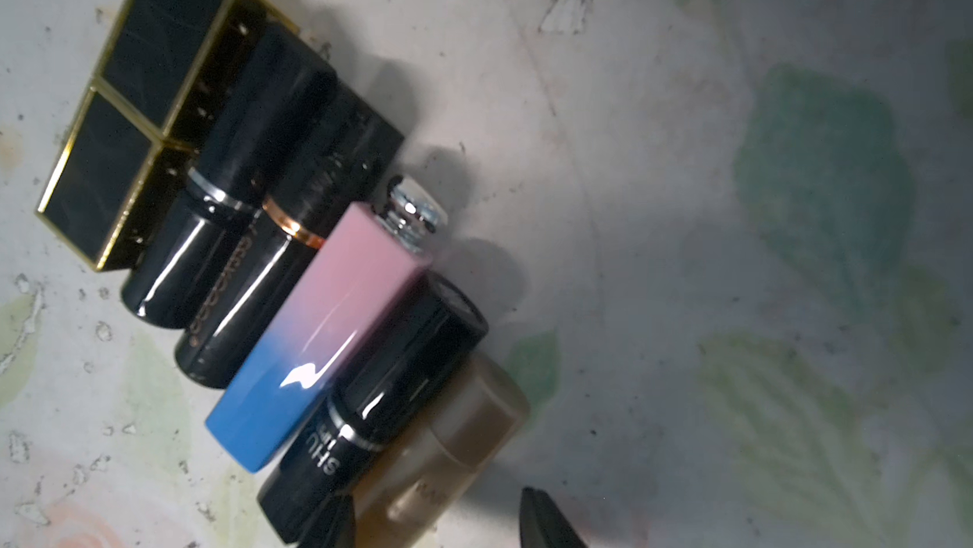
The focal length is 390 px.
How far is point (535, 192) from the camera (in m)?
0.10
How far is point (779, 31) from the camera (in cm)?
8.2
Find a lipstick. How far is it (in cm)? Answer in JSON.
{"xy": [398, 370], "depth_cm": 9.0}
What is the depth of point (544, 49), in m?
0.09
